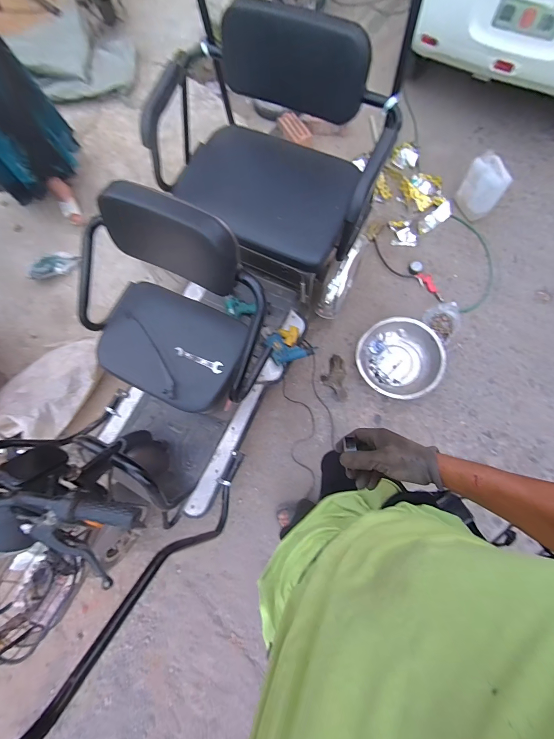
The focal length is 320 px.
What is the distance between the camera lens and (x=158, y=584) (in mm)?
1377

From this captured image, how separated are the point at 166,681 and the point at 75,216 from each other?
7.377ft

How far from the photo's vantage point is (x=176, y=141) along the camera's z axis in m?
1.185

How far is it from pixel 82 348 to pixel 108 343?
2.057 ft

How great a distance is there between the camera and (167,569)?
1.386 metres

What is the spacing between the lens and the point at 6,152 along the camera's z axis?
4.614 ft

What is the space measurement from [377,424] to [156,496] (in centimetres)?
96.7

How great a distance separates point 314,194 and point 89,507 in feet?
4.299

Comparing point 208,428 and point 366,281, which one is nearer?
point 208,428

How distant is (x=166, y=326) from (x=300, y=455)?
2.703 ft

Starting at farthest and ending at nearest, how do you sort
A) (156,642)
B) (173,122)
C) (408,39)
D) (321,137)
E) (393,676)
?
(321,137)
(156,642)
(173,122)
(408,39)
(393,676)

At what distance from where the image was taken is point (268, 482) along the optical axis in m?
1.461

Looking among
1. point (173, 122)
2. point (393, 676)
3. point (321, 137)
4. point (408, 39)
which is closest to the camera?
point (393, 676)

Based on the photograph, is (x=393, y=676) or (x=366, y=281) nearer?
(x=393, y=676)

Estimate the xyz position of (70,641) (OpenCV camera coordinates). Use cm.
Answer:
(-87.0, 114.4, 135.4)

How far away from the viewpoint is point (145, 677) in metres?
1.315

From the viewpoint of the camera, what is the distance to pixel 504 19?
1.485m

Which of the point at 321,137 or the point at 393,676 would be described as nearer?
the point at 393,676

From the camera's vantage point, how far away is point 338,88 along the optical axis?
965 millimetres

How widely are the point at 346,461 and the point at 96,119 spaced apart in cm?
245.3

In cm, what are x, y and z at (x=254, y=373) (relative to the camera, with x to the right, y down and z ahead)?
(-7.3, 1.2, 103.4)

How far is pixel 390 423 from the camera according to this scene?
4.827ft

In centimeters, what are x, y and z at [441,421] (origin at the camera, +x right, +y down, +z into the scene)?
(76.3, 23.9, 148.8)
